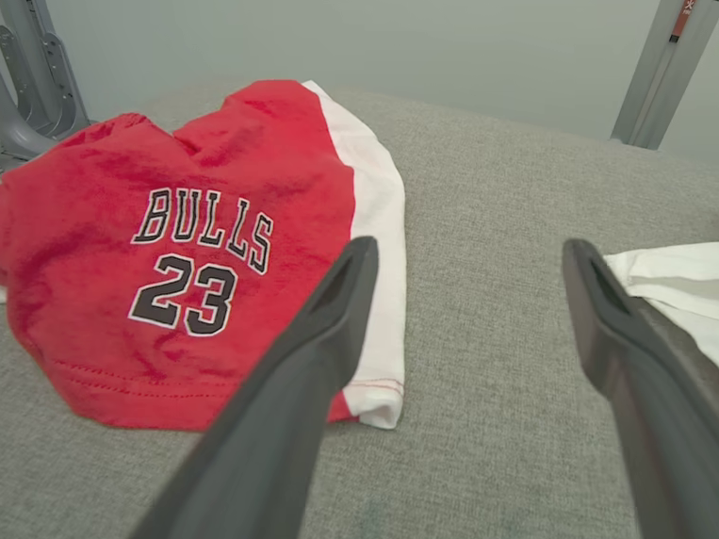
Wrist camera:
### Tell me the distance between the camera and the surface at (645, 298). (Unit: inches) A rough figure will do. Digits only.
9

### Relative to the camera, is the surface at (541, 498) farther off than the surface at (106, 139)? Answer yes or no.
no

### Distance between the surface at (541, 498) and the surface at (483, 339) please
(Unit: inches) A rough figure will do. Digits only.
3

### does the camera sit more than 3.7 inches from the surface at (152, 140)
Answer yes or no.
yes

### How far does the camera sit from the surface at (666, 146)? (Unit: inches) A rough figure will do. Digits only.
25

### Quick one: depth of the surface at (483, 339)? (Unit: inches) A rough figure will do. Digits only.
9

